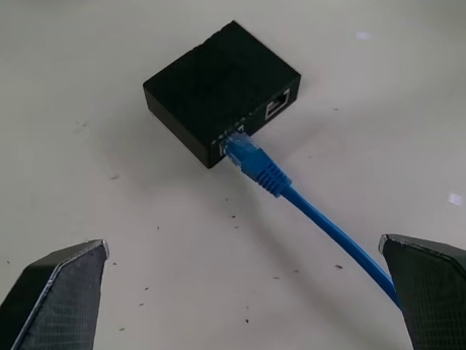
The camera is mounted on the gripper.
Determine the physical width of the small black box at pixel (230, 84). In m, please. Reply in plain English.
It measures about 0.058 m.
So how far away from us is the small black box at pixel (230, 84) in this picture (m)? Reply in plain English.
0.177 m from the camera.
